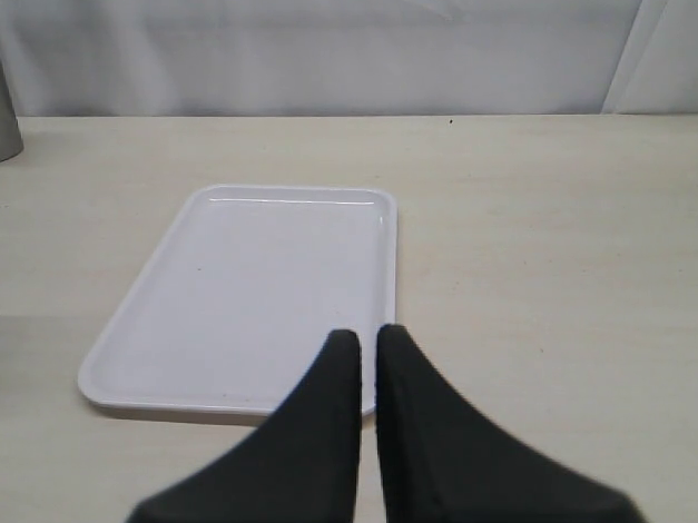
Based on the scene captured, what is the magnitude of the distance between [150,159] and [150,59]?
14.3 cm

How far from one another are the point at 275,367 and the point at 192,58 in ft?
1.478

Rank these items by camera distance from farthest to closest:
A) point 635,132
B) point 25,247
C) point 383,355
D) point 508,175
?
1. point 635,132
2. point 508,175
3. point 25,247
4. point 383,355

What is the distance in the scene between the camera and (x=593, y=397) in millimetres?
362

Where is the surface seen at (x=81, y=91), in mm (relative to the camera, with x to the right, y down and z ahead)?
(-340, -216, 695)

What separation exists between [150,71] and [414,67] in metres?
0.326

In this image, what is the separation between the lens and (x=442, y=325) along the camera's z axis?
0.409m

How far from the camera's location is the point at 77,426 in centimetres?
34.9

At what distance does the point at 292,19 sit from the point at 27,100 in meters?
0.366

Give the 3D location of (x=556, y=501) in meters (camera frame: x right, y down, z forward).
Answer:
(0.020, 0.023, 0.055)

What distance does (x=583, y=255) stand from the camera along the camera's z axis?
0.471 meters

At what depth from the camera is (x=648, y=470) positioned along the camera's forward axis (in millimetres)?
324

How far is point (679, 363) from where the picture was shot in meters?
0.383

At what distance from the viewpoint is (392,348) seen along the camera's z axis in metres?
0.103

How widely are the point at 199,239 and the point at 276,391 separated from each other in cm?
18.4

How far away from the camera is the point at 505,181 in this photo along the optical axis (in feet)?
1.857

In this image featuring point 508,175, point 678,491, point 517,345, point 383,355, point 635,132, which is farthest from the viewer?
point 635,132

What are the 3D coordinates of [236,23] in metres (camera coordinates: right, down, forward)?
(-0.131, -0.277, 0.632)

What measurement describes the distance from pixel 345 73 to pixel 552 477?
660 millimetres

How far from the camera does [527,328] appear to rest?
0.407 m

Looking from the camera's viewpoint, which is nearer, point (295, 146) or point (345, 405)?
point (345, 405)

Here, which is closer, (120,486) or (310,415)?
(310,415)

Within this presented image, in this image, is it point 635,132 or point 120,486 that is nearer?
point 120,486
